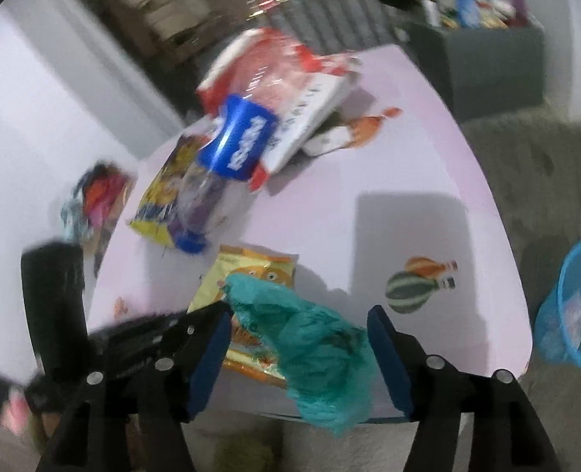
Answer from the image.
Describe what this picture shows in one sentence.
A black gripper is at a crumpled teal-green item by the edge of a pale, fruit-patterned table surface, with several packets and a clear bottle lying further back.

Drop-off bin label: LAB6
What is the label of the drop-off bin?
LAB6

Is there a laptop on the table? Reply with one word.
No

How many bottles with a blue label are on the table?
One bottle

Distance of the crumpled green plastic bag located at (321,353) from the lens?
About 4.9 inches from the camera.

